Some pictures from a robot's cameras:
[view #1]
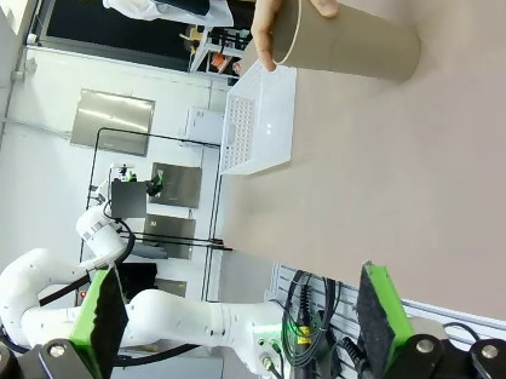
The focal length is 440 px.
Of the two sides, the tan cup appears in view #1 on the right.
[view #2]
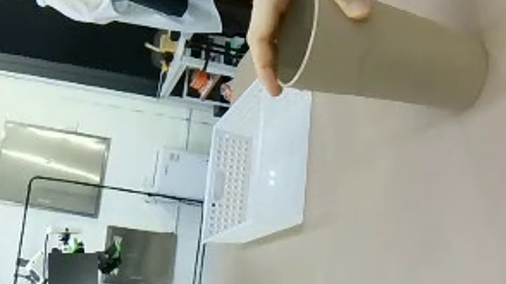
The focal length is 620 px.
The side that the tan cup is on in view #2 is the right.
